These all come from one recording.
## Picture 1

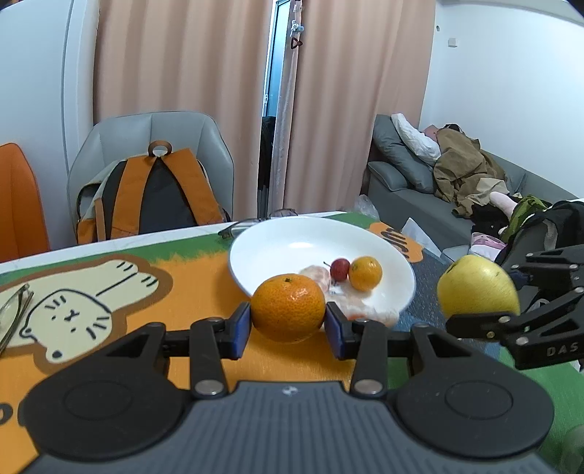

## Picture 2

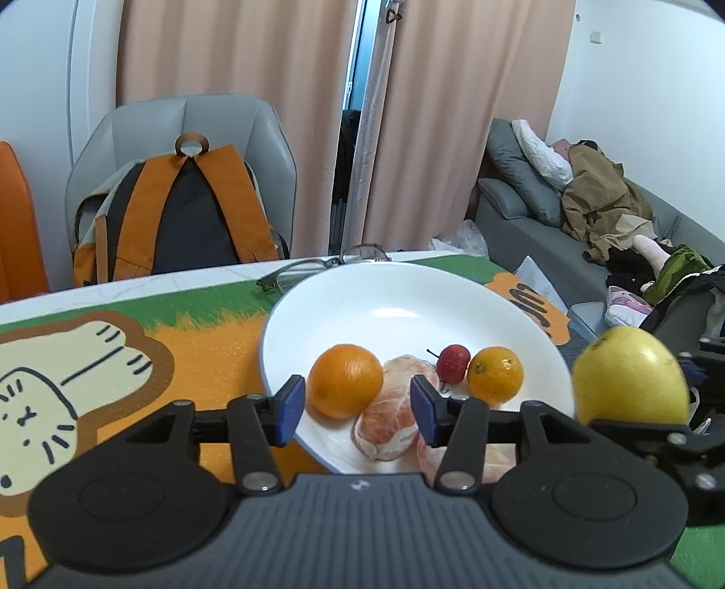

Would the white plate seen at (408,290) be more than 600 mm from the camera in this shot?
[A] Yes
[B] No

[B]

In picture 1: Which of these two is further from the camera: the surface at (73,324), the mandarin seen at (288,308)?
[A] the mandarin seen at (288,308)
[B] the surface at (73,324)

[B]

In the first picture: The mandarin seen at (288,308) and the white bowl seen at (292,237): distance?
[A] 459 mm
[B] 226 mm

[B]

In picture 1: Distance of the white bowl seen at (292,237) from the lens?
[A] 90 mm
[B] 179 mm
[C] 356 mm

[C]

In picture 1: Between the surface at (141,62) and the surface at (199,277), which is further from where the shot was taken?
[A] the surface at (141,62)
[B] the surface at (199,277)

[A]

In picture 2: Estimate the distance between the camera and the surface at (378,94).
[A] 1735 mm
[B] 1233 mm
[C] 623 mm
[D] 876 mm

[B]

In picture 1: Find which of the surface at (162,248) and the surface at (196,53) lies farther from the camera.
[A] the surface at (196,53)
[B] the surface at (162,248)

[A]

